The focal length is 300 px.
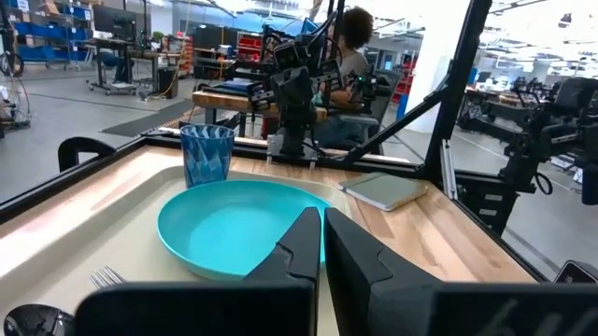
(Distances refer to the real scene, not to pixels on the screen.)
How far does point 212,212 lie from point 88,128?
368.0cm

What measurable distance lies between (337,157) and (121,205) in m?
0.490

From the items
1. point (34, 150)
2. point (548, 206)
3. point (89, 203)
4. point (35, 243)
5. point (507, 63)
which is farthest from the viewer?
point (507, 63)

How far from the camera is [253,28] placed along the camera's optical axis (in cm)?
496.1

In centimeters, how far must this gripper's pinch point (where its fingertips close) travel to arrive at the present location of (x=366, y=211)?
47.5

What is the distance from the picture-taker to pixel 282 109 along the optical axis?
70.9cm

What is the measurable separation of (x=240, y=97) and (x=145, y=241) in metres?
1.432

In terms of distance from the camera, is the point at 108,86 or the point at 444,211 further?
the point at 108,86

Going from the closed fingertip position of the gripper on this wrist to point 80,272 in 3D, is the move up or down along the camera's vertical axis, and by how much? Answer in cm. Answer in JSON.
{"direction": "down", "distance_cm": 9.4}

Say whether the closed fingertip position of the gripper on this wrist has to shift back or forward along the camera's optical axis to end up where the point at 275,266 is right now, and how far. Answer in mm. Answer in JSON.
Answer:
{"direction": "back", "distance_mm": 45}

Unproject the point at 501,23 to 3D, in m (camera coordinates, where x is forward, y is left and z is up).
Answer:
(4.441, -2.974, 2.179)

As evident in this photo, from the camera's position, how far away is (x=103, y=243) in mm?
383

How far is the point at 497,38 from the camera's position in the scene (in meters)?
4.519

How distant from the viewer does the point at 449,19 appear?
431.0 centimetres

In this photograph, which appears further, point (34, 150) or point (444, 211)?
point (34, 150)

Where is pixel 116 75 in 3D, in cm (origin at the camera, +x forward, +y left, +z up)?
(509.9, 314.2, 162.2)

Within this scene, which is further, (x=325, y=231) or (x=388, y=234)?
(x=388, y=234)

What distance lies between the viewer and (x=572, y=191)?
3.625 meters

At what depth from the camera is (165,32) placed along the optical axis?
504.1 centimetres

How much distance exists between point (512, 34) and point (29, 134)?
6194 mm

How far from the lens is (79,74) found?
549.3 centimetres

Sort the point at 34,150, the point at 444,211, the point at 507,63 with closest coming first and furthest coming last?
the point at 444,211, the point at 34,150, the point at 507,63

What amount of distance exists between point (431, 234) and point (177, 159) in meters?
0.546

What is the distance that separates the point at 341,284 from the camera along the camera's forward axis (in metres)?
0.079

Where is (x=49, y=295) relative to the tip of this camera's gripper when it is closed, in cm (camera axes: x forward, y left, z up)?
(18.6, 25.9, -10.5)

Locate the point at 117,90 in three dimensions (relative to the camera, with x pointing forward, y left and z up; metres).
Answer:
(5.072, 3.108, 1.360)

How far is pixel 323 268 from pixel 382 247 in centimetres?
28.9
